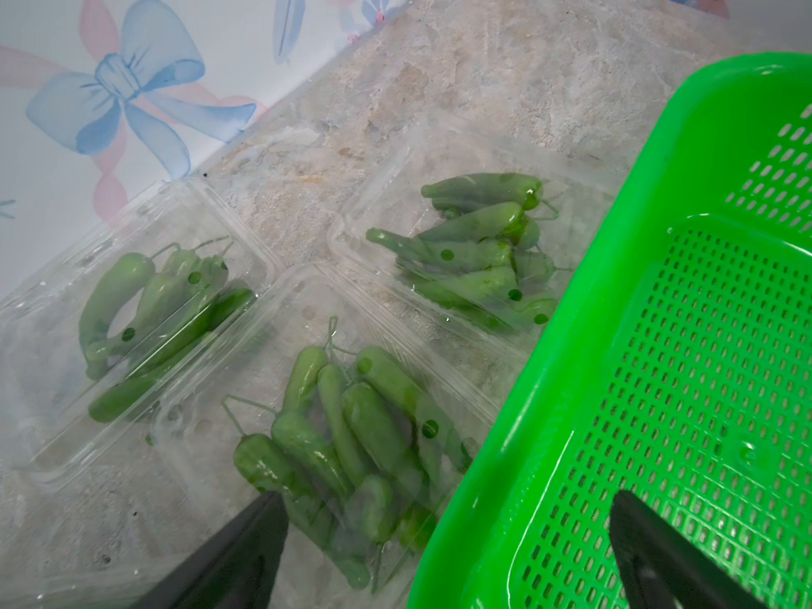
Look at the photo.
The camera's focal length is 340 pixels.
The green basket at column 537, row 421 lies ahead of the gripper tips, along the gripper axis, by 0.044 meters.
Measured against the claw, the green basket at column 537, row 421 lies right.
